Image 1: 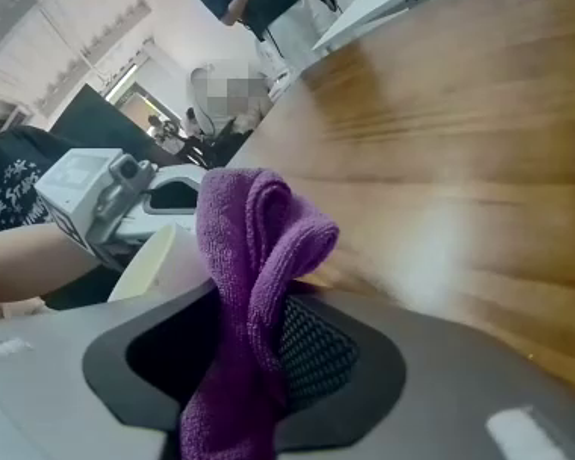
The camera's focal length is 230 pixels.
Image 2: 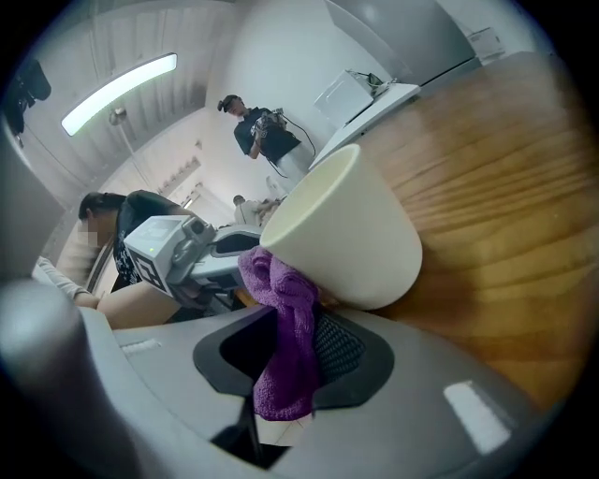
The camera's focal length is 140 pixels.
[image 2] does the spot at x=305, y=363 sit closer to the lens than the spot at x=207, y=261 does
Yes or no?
yes
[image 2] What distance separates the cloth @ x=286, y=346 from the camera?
8.3 cm
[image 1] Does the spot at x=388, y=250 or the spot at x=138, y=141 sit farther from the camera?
the spot at x=138, y=141
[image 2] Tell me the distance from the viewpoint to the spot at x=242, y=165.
242.8 cm
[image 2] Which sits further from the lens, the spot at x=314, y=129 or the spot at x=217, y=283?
the spot at x=314, y=129
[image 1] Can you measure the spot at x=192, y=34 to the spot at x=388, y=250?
363.2 cm
